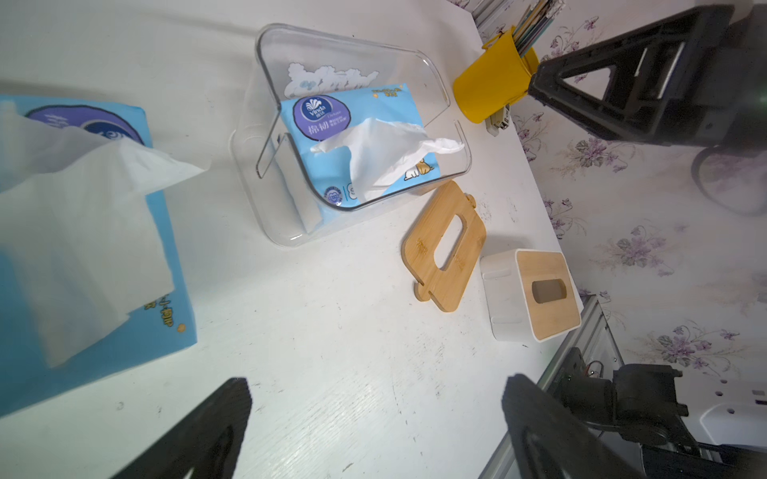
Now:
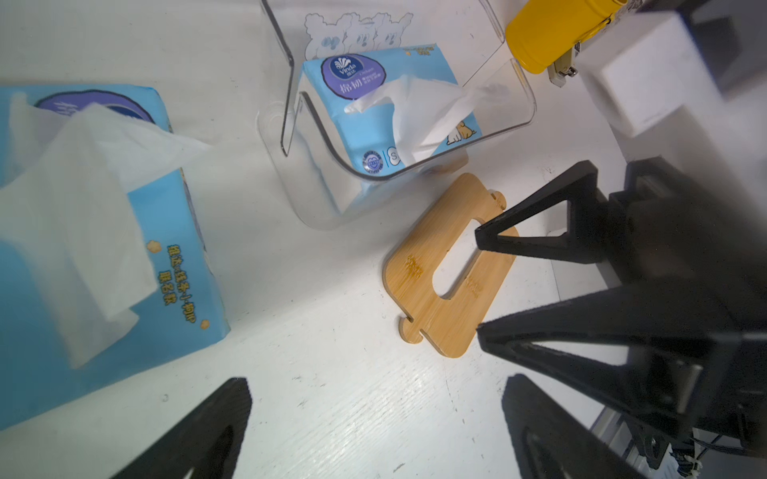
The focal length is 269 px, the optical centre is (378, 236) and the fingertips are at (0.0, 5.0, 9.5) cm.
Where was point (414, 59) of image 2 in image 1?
[380, 101]
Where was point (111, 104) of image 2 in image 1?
[101, 120]
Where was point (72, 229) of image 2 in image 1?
[91, 237]
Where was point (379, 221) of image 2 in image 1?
[340, 241]
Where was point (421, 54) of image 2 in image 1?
[388, 95]
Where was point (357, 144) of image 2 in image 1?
[321, 176]
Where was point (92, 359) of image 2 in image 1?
[69, 359]
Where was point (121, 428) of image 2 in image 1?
[71, 436]
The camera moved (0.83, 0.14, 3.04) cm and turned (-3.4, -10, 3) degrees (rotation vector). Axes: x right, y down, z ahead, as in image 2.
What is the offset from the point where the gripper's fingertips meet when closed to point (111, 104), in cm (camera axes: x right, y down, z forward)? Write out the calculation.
Match in image 1: (101, 120)
Lens distortion: small
Without the rotation = (101, 120) rotated by (3.4, 10, -3) degrees = (174, 131)
Disparity in x = 174 − 111 = 63 px
Pixels from centre = 174 − 378 = -204 px
Depth = (focal length × move right − pixels from centre × move ahead) / disparity = (269 × 0.83 − (-204) × 3.04) / 63 = (223.27 − (-620.16)) / 63 = 843.43 / 63 = 13.4 cm
Right of the camera ≈ -13.3 cm
Down from the camera ≈ -6.2 cm
Offset = (right, down, depth) − fingertips = (-13.3, -6.2, 13.4) − (0.0, 5.0, 9.5) = (-13.3, -11.2, 3.9) cm
Between the fingers? no
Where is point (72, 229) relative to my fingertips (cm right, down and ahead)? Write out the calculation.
Match in image 1: (91, 237)
Lens distortion: small
Without the rotation = (91, 237) rotated by (3.4, 10, -3) degrees = (176, 234)
Disparity in x = 176 − 72 = 104 px
Pixels from centre = 176 − 378 = -202 px
Depth = (focal length × move right − pixels from centre × move ahead) / disparity = (269 × 0.83 − (-202) × 3.04) / 104 = (223.27 − (-614.08)) / 104 = 837.35 / 104 = 8.1 cm
Right of the camera = (x − centre x) × depth / focal length = (72 − 378) × 8.1 / 269 = -9.2 cm
Down from the camera = (y − centre y) × depth / focal length = (229 − 236) × 8.1 / 269 = -0.2 cm
Offset = (right, down, depth) − fingertips = (-9.2, -0.2, 8.1) − (0.0, 5.0, 9.5) = (-9.2, -5.2, -1.4) cm
Between the fingers? no
